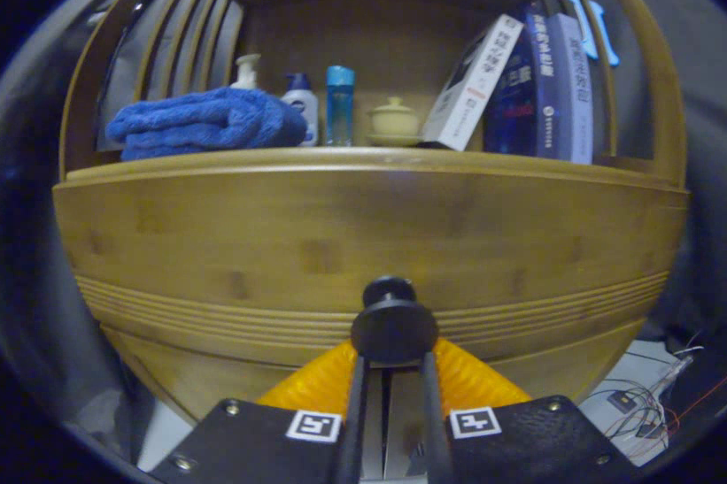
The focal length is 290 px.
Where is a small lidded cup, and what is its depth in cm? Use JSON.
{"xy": [395, 120], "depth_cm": 36.1}
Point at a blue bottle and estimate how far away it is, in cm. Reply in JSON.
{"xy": [340, 105], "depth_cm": 36.8}
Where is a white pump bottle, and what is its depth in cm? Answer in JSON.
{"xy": [301, 101], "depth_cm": 37.0}
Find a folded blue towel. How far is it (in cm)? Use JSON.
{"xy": [202, 122], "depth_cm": 17.3}
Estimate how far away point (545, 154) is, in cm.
32.0
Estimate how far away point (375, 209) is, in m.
0.132
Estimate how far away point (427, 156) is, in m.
0.137
